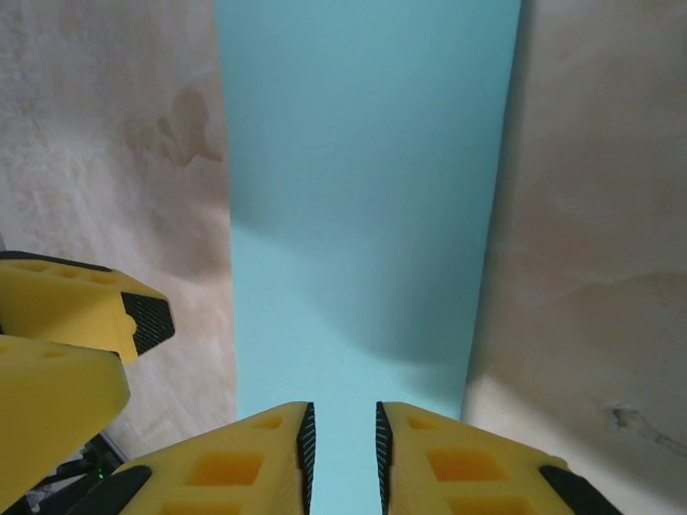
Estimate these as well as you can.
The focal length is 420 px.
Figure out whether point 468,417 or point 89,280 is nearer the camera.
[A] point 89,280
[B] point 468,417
[B]

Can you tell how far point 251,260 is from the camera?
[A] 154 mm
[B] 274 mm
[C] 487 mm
[A]

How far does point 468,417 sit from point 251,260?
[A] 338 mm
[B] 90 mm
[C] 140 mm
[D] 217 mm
[B]

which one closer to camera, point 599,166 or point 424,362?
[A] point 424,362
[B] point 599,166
[B]

